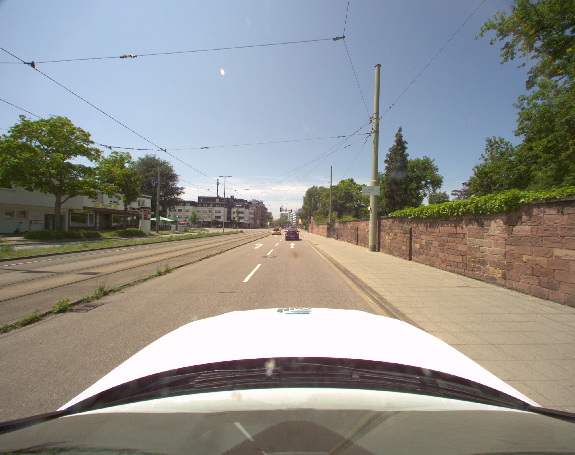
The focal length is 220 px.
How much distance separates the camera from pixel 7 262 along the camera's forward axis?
8.05m

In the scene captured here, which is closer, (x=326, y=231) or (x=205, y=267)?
(x=205, y=267)

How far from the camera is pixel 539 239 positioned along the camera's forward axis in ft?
14.0

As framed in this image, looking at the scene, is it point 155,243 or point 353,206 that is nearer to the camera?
point 155,243

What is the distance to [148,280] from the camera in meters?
6.13

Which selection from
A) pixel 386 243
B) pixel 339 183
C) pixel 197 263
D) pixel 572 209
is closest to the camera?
pixel 572 209

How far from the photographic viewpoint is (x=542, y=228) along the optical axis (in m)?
4.22

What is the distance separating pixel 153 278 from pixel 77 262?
4.76 m

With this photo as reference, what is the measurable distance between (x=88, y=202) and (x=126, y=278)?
34374mm

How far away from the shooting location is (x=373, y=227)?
477 inches

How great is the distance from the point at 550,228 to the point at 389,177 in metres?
20.4

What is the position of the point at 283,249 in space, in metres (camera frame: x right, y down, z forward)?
(-0.55, 1.54, 14.40)

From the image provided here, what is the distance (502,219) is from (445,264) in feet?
7.63

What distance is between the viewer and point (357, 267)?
7.23 metres

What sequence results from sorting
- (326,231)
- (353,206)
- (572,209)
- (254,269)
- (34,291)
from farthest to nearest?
1. (353,206)
2. (326,231)
3. (254,269)
4. (34,291)
5. (572,209)

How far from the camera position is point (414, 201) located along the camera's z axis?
4680 centimetres

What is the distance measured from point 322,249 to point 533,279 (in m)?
9.18

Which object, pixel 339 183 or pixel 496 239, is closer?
pixel 496 239

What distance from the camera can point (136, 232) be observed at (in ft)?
95.0

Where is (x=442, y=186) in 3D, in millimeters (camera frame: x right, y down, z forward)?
(30360, -7909, 43400)

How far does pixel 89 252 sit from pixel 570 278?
17300mm

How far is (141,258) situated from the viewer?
32.4 feet

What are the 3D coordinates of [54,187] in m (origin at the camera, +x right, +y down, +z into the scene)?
(-20.94, -3.33, 19.00)
